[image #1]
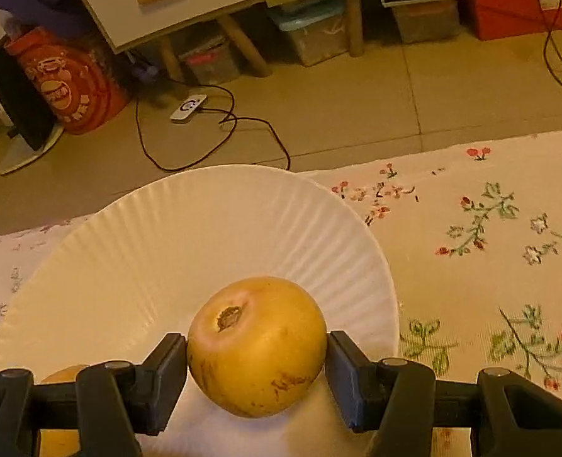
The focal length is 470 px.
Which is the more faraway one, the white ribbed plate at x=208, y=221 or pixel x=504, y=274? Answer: My answer is the white ribbed plate at x=208, y=221.
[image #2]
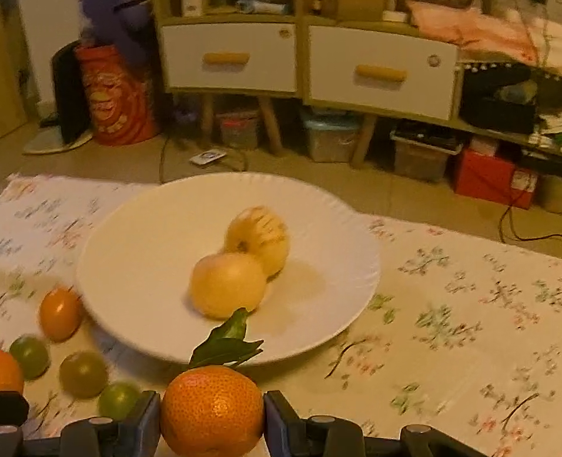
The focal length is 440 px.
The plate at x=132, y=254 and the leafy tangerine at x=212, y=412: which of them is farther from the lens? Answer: I think the plate.
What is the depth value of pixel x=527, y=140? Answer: That's 37.4 inches.
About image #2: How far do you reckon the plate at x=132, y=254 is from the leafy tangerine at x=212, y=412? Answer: Just about 8.6 inches.
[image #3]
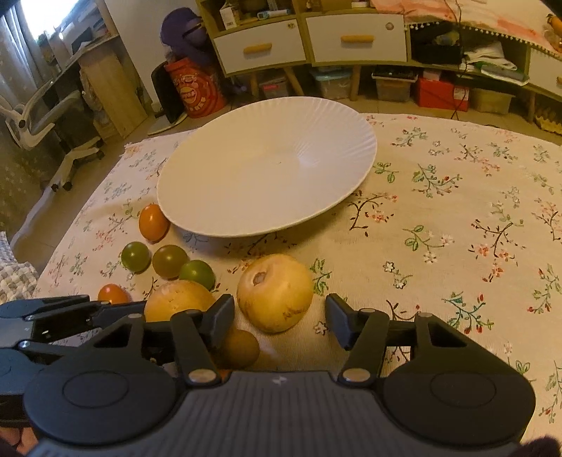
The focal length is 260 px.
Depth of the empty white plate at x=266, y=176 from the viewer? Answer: Close to 10.1 inches.
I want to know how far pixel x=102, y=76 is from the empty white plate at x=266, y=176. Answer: Roughly 66.6 inches in a straight line.
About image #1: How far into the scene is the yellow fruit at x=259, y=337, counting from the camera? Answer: 5.3 inches.
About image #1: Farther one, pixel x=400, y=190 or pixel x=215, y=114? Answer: It would be pixel x=215, y=114.
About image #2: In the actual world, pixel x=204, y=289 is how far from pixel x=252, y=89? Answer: About 36.8 inches apart.
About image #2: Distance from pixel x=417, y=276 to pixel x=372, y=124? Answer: Around 33.5 inches.
